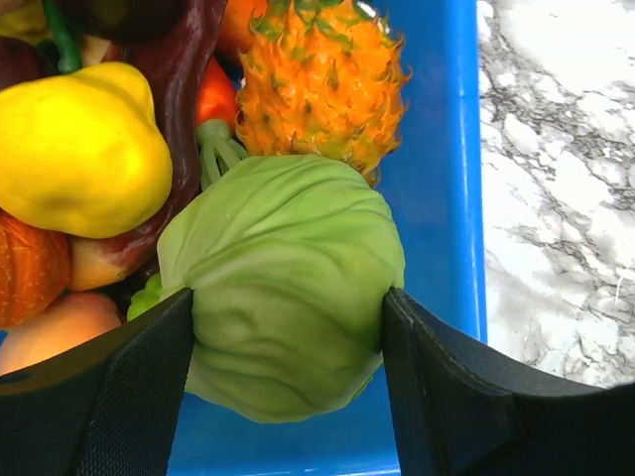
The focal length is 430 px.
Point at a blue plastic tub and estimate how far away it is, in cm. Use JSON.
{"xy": [451, 149], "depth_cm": 22.4}
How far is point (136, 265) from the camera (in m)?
0.230
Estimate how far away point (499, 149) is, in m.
0.360
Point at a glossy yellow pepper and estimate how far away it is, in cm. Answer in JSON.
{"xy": [67, 149], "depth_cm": 16.2}
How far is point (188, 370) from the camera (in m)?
0.133
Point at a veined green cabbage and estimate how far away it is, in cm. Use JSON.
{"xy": [282, 249], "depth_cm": 12.6}
